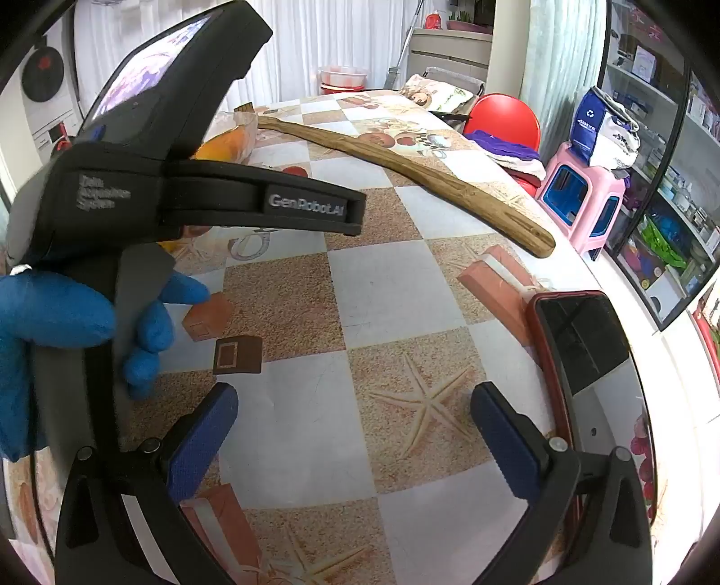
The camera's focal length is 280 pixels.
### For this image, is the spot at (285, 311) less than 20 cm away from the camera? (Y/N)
Y

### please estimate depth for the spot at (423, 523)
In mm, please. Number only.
81

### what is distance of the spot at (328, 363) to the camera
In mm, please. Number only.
121

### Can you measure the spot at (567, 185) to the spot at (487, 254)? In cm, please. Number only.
137.7

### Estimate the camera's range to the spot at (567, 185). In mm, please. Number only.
959

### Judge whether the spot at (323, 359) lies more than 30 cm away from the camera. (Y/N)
N

